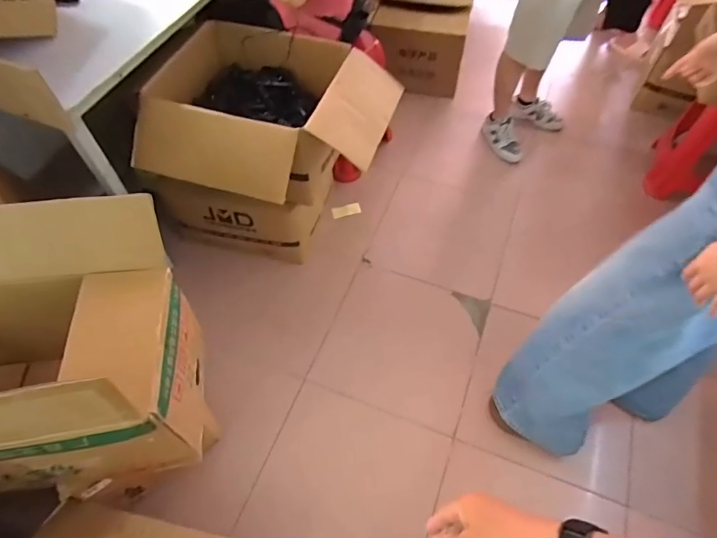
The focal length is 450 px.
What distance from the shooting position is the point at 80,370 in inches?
29.86

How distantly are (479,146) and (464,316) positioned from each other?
872 mm

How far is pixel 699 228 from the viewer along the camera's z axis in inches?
28.91

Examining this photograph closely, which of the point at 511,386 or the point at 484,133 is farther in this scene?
the point at 484,133

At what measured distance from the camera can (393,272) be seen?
1.654 meters

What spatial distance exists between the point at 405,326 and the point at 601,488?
2.384ft

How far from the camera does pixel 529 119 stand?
2058mm

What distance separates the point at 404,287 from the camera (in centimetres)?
160.4

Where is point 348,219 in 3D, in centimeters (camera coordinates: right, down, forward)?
(-4.0, -19.8, 180.0)

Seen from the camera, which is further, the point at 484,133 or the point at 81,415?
the point at 484,133

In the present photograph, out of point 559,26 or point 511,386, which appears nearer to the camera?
point 511,386

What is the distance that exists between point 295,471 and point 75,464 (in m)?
0.582

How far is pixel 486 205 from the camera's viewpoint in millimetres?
1932

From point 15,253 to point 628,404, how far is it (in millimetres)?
1672

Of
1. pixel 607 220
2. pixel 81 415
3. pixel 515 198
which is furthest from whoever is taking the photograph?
pixel 607 220

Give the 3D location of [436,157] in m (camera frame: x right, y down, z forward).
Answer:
(0.352, -0.506, 2.032)

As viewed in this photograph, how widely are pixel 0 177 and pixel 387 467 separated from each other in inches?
51.10

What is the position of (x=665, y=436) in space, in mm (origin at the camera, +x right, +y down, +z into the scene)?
(916, 499, 1336)

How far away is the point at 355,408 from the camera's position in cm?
136.6

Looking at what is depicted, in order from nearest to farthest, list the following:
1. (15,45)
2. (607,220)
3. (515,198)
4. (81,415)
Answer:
(81,415) → (15,45) → (515,198) → (607,220)

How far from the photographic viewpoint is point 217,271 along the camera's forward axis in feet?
5.182

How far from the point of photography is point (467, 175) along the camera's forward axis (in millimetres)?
1977

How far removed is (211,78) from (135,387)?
114.0 cm
